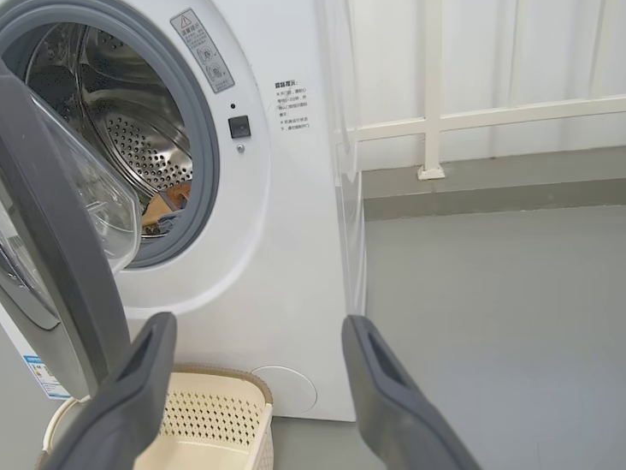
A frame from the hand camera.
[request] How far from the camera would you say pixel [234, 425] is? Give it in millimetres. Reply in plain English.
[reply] It's 579 millimetres away.
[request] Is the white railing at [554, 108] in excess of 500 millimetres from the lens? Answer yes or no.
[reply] Yes
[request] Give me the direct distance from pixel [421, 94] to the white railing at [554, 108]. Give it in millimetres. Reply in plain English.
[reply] 320 millimetres or so.
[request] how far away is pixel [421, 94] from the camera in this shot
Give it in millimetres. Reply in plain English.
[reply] Roughly 1132 millimetres from the viewpoint.
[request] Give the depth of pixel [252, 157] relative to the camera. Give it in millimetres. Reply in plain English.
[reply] It's 448 millimetres away.
